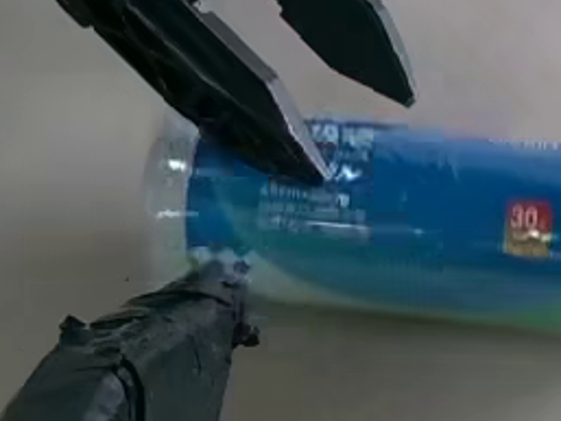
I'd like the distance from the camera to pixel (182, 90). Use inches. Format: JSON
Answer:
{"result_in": 9.4}
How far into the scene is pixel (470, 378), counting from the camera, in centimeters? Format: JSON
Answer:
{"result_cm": 23.3}
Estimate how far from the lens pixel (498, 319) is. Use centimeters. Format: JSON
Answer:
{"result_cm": 24.0}
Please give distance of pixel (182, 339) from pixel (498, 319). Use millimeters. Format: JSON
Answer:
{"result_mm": 171}
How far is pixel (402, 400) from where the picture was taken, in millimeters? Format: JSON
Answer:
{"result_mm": 232}
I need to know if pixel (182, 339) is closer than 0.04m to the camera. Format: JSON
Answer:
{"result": false}
